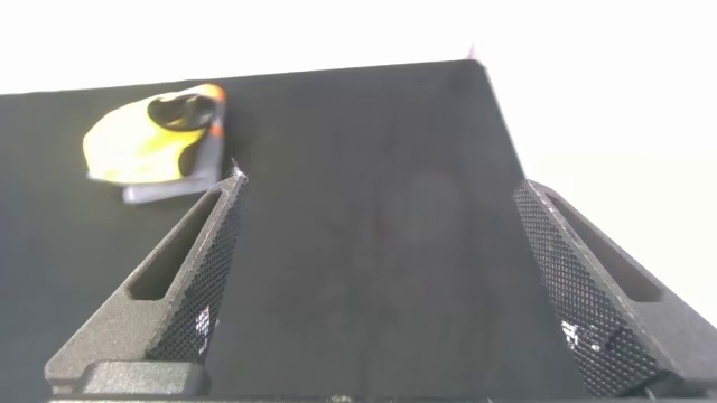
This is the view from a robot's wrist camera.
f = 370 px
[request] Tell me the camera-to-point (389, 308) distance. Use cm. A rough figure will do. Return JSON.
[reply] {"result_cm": 43}
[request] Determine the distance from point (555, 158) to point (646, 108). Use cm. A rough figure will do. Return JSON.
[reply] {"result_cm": 14}
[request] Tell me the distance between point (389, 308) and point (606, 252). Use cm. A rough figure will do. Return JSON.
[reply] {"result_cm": 35}
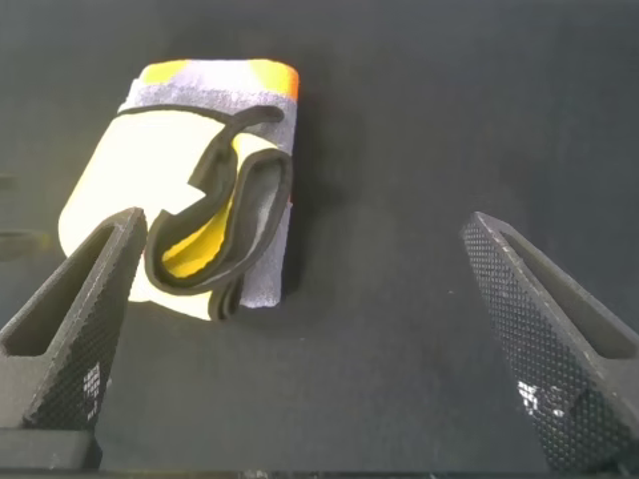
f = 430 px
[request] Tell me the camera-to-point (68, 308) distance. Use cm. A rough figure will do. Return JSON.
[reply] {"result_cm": 9}
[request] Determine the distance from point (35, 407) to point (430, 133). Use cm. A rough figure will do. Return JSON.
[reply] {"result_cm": 34}
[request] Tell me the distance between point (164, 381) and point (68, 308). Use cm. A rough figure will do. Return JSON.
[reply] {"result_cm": 32}
